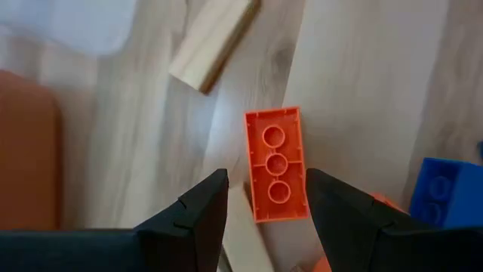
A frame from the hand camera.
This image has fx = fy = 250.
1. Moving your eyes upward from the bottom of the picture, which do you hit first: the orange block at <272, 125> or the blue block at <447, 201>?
the blue block
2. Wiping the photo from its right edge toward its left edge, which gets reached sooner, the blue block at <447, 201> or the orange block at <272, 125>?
the blue block
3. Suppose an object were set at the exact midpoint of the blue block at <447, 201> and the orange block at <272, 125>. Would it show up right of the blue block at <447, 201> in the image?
no
